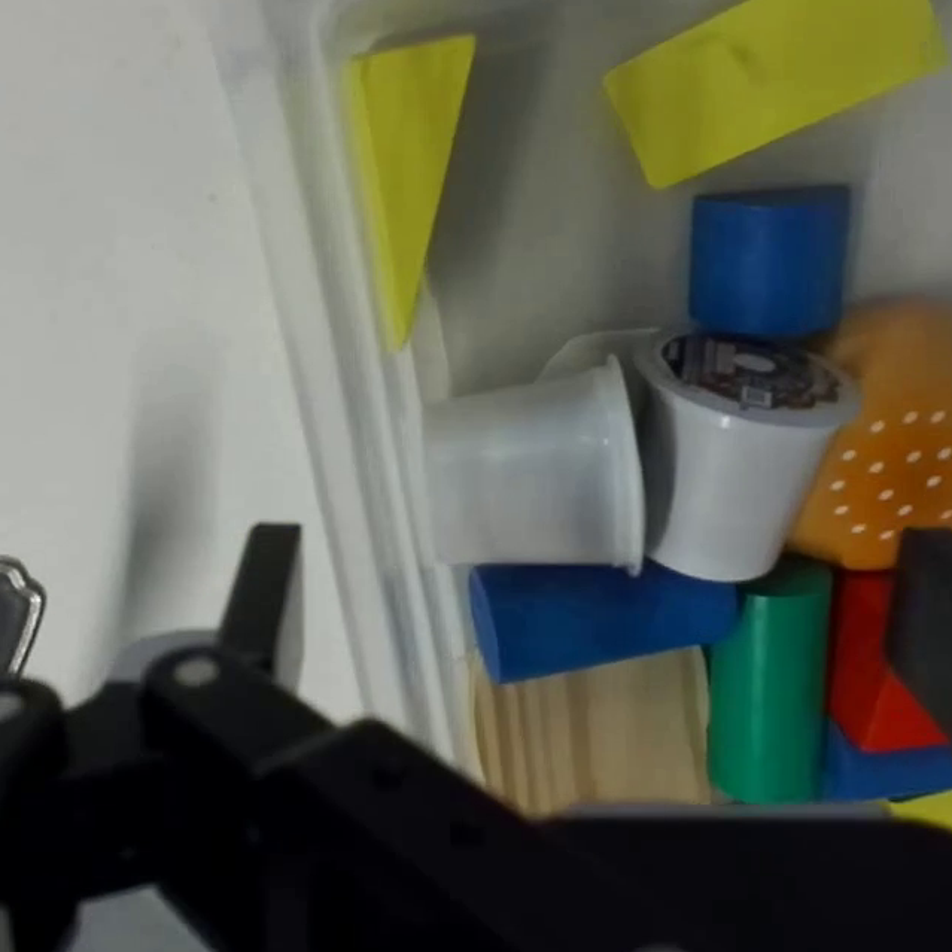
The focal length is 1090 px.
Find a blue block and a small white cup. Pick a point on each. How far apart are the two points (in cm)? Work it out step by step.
Blue block: pixel (566, 619), depth ≈ 25.6 cm
Small white cup: pixel (534, 470), depth ≈ 24.4 cm
Gap in the image plane ≈ 3.7 cm
Depth gap = 25.6 - 24.4 = 1.2 cm
Total distance = sqrt(gap in the image plane^2 + depth gap^2) = sqrt(3.7^2 + 1.2^2) = 3.9 cm
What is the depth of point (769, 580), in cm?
27.0
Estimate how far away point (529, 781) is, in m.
0.301
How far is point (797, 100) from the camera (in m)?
0.232
